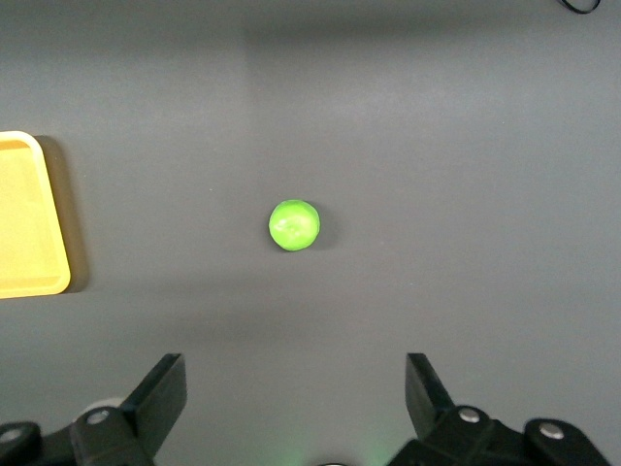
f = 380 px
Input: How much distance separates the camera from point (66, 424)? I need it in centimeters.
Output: about 70.5 cm
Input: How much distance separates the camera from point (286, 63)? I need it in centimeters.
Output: about 57.2 cm
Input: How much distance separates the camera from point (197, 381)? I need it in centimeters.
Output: about 68.0 cm
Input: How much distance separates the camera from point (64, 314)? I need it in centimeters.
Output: about 66.1 cm
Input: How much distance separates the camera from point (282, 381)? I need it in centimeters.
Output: about 67.5 cm
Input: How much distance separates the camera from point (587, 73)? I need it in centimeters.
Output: about 56.4 cm
